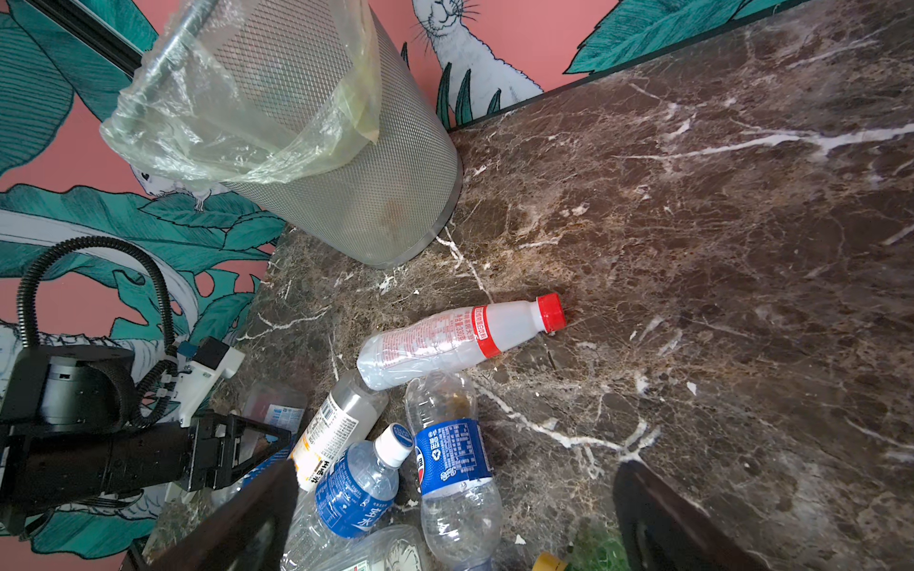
Q1. quick check: the red cap left or right of the tool tip
A1. right

Q2. Approach-axis distance from fingertips to the red cap, please. Measure in millimetres.
A2. about 175 mm

